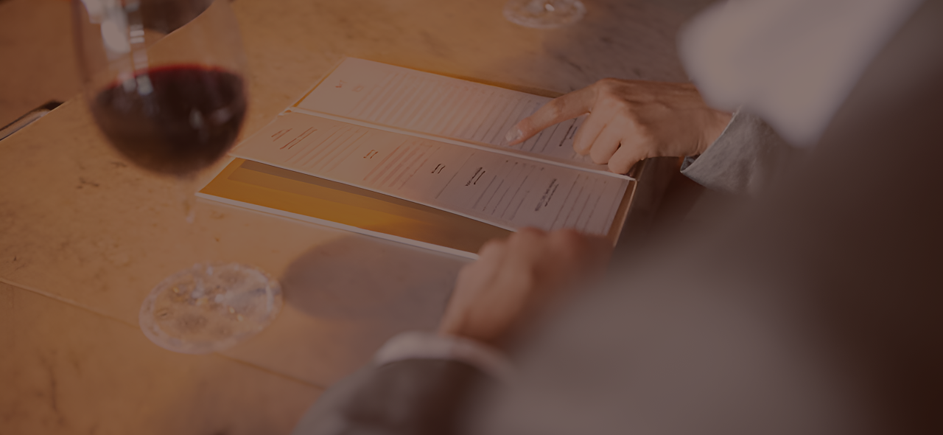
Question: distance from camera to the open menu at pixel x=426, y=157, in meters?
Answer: Seen from the camera, the open menu at pixel x=426, y=157 lies at a depth of 0.615 m.

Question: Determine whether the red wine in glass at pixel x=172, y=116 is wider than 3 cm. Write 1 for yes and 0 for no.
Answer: 1

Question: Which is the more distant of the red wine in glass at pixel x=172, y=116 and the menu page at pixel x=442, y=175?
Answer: Of the red wine in glass at pixel x=172, y=116 and the menu page at pixel x=442, y=175, the more distant from the viewpoint is the menu page.

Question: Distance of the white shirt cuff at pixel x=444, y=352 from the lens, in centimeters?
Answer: The distance between the lens and the white shirt cuff at pixel x=444, y=352 is 40.6 cm.

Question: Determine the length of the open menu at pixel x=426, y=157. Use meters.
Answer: At its longest, the open menu at pixel x=426, y=157 measures roughly 0.311 m.

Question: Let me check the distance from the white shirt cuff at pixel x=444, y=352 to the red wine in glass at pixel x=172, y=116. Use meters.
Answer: As the crow flies, the white shirt cuff at pixel x=444, y=352 to the red wine in glass at pixel x=172, y=116 is 0.200 m.

